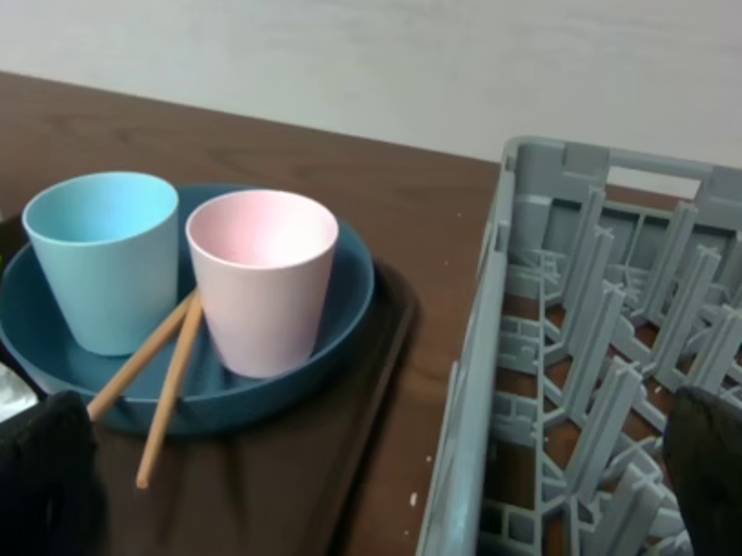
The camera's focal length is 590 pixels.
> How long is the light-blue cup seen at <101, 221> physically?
about 9.9 centimetres
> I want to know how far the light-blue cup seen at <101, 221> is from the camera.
about 33.2 centimetres
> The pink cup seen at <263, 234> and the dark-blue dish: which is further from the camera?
the pink cup
